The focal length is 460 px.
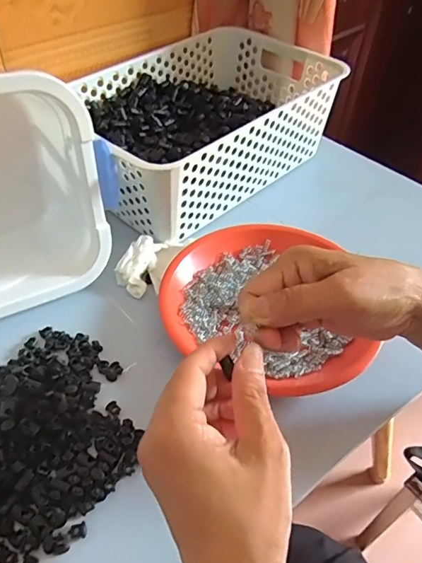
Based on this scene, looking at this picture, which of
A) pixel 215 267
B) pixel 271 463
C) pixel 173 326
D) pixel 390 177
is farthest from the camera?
pixel 390 177

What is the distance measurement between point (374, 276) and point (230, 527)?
6.29 inches

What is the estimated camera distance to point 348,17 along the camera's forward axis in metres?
1.11

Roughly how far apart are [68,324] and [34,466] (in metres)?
0.13

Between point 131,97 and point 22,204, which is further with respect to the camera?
point 131,97

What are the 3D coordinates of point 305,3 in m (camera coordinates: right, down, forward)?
(0.110, -0.327, 0.548)

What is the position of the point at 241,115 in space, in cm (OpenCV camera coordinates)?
(3.3, -18.5, 51.5)

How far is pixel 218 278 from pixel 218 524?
10.16 inches

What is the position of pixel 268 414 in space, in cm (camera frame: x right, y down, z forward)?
(3.1, 7.2, 24.9)

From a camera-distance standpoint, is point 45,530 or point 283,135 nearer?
point 45,530

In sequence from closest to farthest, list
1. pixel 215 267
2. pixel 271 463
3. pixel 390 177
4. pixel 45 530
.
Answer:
pixel 271 463
pixel 45 530
pixel 215 267
pixel 390 177

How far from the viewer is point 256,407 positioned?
0.819 ft

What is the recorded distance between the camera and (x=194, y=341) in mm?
393

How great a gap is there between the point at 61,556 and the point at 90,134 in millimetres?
311

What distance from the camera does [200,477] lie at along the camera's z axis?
218mm

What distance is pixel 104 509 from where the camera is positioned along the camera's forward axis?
30.5cm

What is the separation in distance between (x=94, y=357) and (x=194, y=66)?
16.61 inches

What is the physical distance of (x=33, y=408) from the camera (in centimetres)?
32.8

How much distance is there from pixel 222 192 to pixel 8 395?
0.959ft

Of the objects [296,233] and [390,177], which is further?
[390,177]

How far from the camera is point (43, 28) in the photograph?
1.559 ft

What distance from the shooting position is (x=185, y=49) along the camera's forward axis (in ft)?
1.93

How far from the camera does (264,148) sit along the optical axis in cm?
49.9
